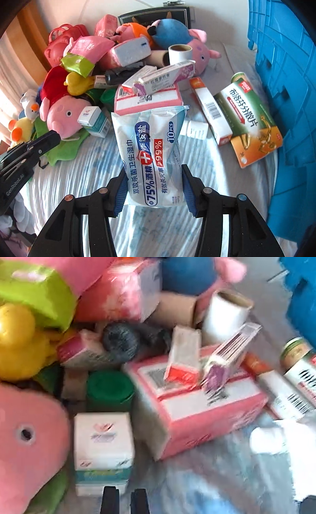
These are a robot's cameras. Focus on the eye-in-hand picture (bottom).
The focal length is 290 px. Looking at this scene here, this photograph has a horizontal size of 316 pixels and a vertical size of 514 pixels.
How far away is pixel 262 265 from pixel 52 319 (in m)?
0.684

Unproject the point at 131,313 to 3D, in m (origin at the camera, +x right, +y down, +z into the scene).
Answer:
(-0.021, -0.060, 0.239)

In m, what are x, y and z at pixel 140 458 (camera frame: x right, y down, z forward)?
(-0.014, 0.059, 0.233)

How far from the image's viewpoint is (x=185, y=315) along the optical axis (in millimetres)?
308

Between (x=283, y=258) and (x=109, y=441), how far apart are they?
1.686ft

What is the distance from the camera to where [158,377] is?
0.772 feet

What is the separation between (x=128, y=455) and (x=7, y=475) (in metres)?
0.071

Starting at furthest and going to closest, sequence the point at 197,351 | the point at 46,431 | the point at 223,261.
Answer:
the point at 223,261
the point at 197,351
the point at 46,431

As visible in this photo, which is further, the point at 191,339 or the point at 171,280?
the point at 171,280

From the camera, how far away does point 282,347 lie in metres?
0.442

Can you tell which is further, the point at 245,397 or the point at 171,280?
the point at 171,280

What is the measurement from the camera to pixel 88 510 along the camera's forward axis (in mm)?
190

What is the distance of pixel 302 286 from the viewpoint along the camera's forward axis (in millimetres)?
452

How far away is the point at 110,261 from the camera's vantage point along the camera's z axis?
23.2cm

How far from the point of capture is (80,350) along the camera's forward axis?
207 mm

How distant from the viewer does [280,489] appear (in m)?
0.239

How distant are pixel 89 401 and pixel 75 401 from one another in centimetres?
2.9

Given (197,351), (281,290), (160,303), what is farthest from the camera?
(281,290)

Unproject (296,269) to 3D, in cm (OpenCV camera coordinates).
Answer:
(25.0, -21.1, 45.4)

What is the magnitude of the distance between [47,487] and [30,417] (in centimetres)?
6.0

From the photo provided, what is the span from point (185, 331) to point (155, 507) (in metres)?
0.157

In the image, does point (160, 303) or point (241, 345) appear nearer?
point (241, 345)

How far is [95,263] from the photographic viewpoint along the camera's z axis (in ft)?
0.716
